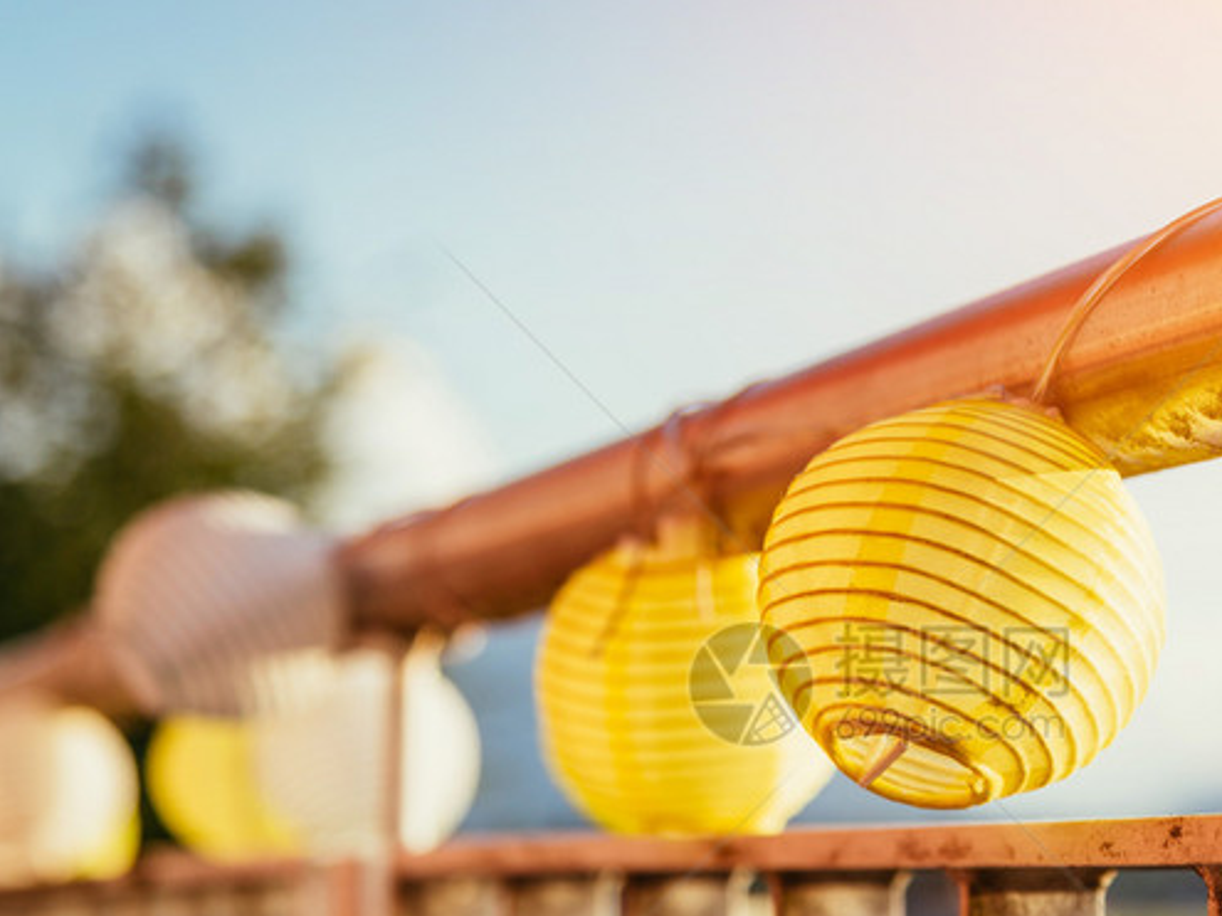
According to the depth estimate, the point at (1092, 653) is 0.387 meters from the camera.
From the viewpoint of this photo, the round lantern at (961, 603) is 0.376 meters away.
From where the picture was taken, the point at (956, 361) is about 0.437 meters away.
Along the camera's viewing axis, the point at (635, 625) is 0.491 meters out.
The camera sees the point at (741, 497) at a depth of 0.487 meters.
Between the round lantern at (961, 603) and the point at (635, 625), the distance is 0.131 meters.
